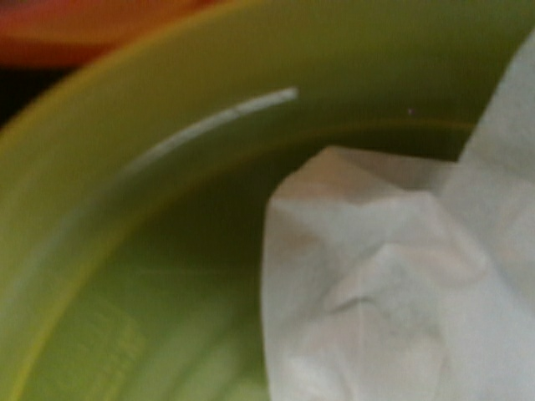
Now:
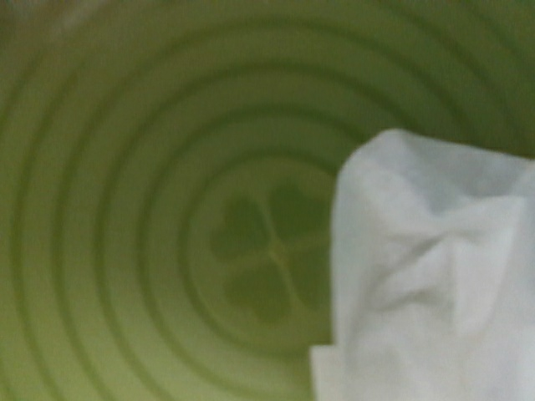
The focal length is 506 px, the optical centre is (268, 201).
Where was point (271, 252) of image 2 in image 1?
out of view
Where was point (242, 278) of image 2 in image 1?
out of view
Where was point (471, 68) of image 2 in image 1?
out of view
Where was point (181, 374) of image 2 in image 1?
out of view
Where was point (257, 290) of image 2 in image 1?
out of view
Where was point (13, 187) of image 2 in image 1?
out of view
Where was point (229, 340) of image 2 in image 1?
out of view
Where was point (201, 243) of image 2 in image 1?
out of view
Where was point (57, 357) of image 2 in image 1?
out of view
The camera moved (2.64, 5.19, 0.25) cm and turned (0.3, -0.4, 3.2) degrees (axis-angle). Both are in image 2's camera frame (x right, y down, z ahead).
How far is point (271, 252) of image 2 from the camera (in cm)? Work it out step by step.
Match in image 1: out of view, so can't triangulate
Depth: about 8.4 cm
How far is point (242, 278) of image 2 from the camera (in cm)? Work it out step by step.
Match in image 1: out of view, so can't triangulate
Depth: about 8.4 cm
